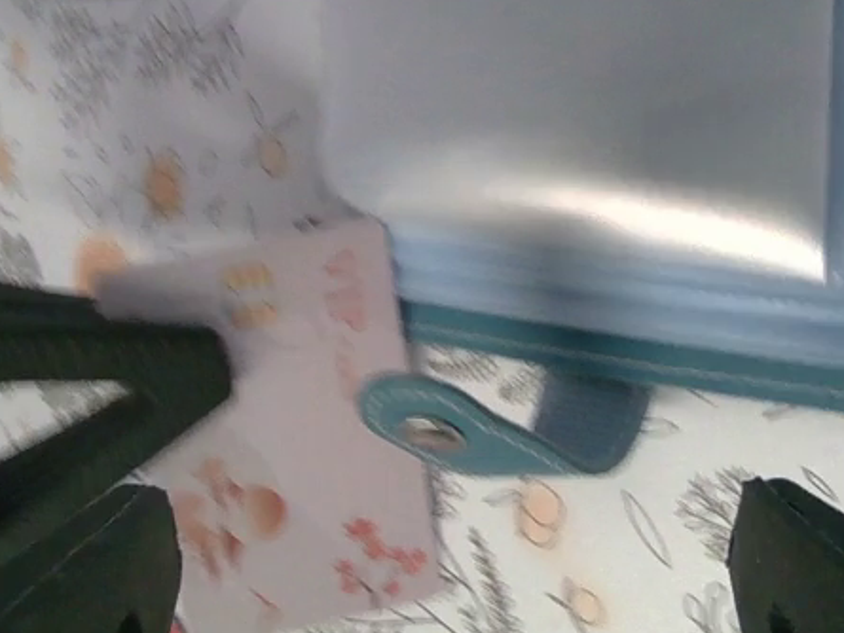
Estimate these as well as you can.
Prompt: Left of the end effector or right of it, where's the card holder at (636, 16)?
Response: Right.

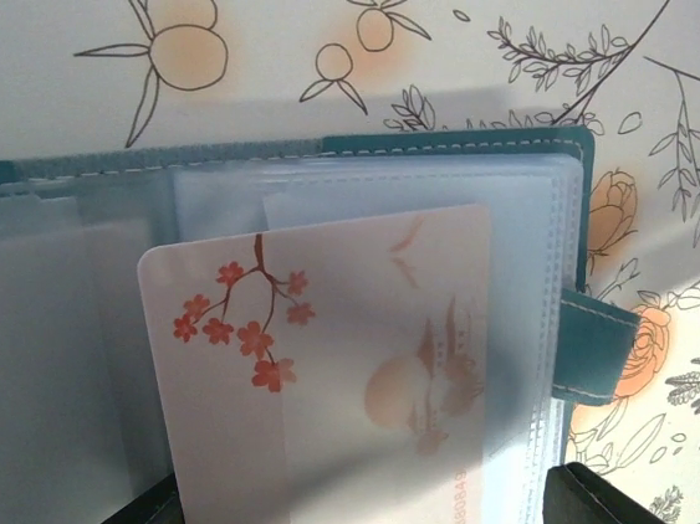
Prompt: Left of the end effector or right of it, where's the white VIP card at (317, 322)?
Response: Left.

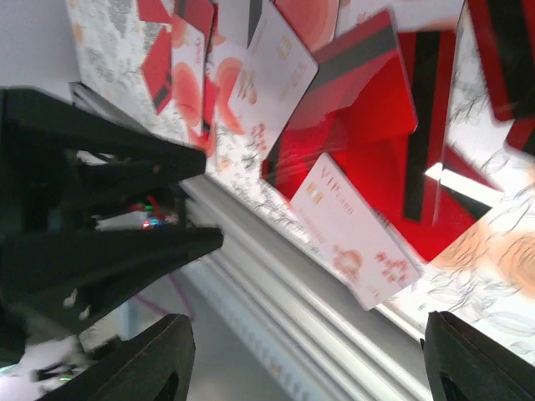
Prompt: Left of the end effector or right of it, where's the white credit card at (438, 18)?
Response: Right.

